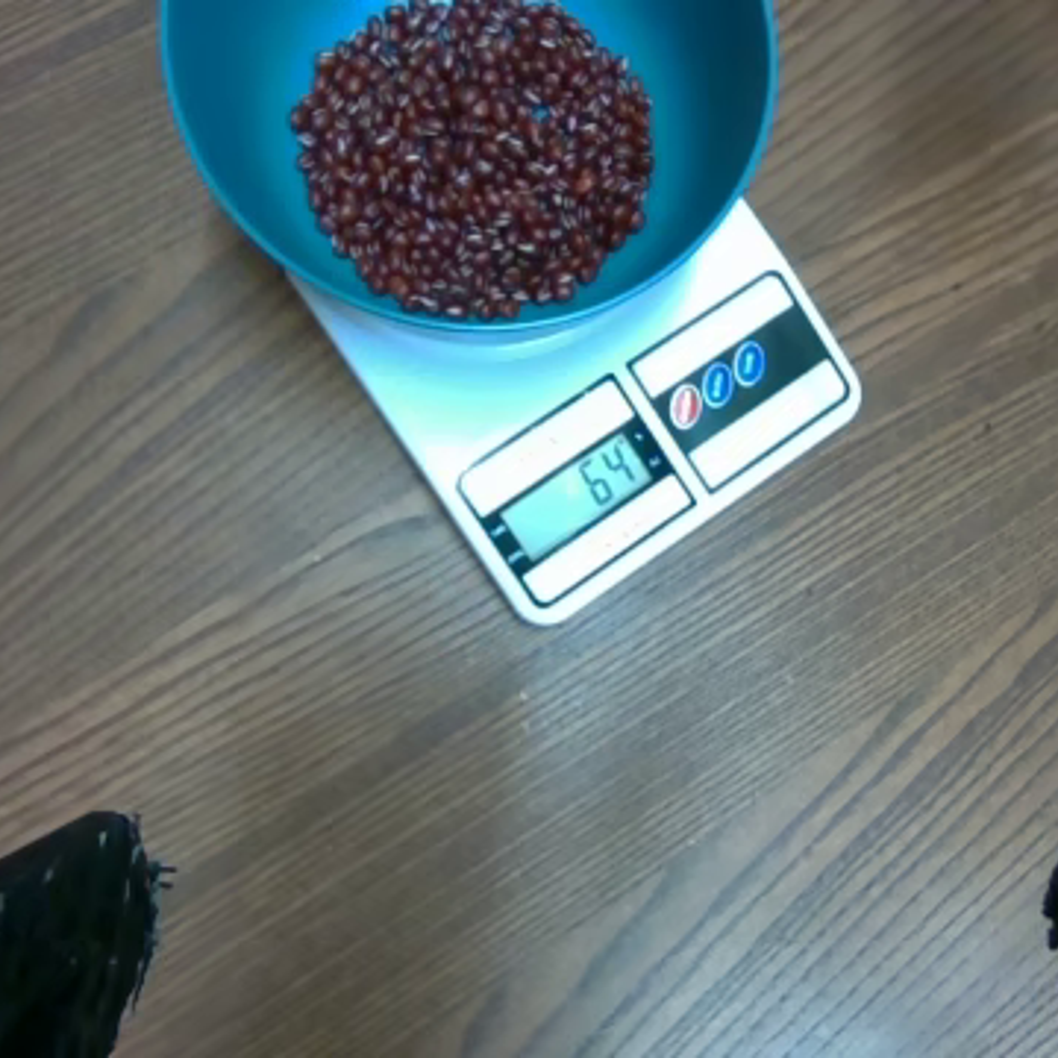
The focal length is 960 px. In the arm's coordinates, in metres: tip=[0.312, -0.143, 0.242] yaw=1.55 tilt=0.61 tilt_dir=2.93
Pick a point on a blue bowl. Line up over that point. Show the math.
Blue bowl: pixel (245, 45)
Going straight down, the gripper lands at: (521, 721)
Gap right in the picture ≈ -0.089 m
Gap up in the picture ≈ 0.202 m
Picture right, in the arm's axes = (cos(yaw), sin(yaw)) = (cos(1.55), sin(1.55)) = (0.021, 1.000)
Picture up, in the arm's axes = (-sin(yaw), cos(yaw)) = (-1.000, 0.021)
Move = gap right · picture right + gap up · picture up = -0.089 · (0.021, 1.000) + 0.202 · (-1.000, 0.021) = (-0.204, -0.085) m
Target = tip + move = (0.312, -0.143) + (-0.204, -0.085) = (0.108, -0.228) m
Distance to move = √((-0.204)² + (-0.085)²) = 0.221 m
Lined up already (within 0.02 m)? 0.221 ≥ 0.02, so no
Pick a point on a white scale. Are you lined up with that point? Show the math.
White scale: pixel (592, 430)
Going straight down, the gripper lands at: (521, 721)
Gap right in the picture ≈ 0.022 m
Gap up in the picture ≈ 0.101 m
Picture right, in the arm's axes = (cos(yaw), sin(yaw)) = (cos(1.55), sin(1.55)) = (0.021, 1.000)
Picture up, in the arm's axes = (-sin(yaw), cos(yaw)) = (-1.000, 0.021)
Move = gap right · picture right + gap up · picture up = 0.022 · (0.021, 1.000) + 0.101 · (-1.000, 0.021) = (-0.101, 0.024) m
Target = tip + move = (0.312, -0.143) + (-0.101, 0.024) = (0.211, -0.119) m
Distance to move = √((-0.101)² + 0.024²) = 0.104 m
Lined up (within 0.02 m)? 0.104 ≥ 0.02, so no
